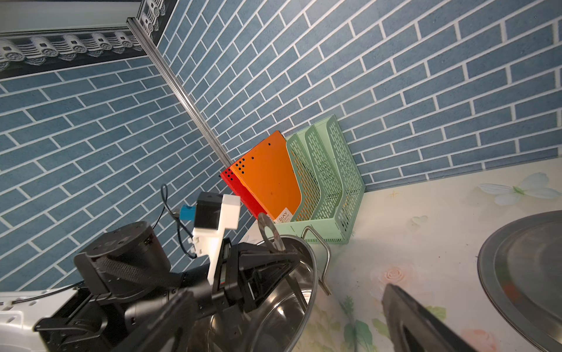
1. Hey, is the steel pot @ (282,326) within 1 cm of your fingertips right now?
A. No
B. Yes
A.
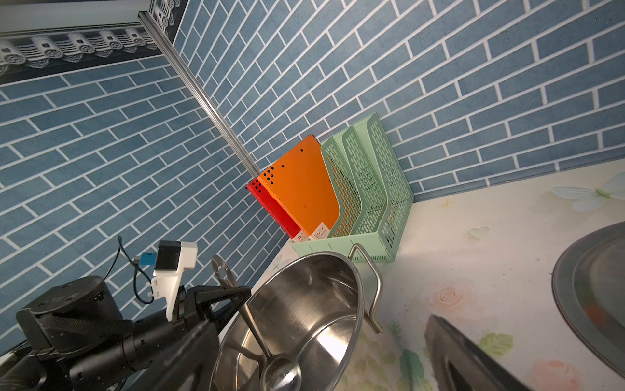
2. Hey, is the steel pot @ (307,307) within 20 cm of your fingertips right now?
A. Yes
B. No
B.
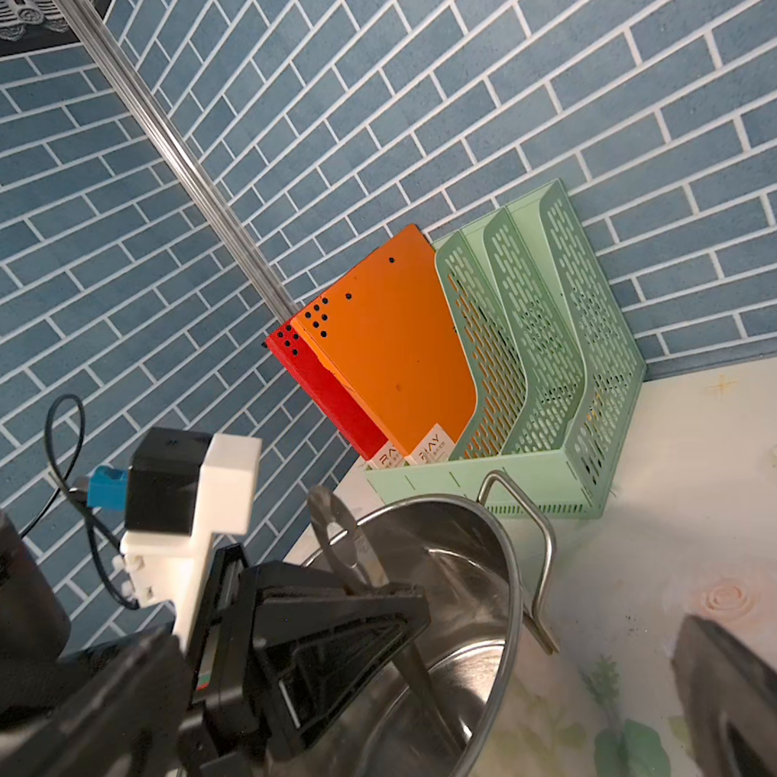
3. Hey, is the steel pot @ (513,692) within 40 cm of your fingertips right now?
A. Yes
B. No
A.
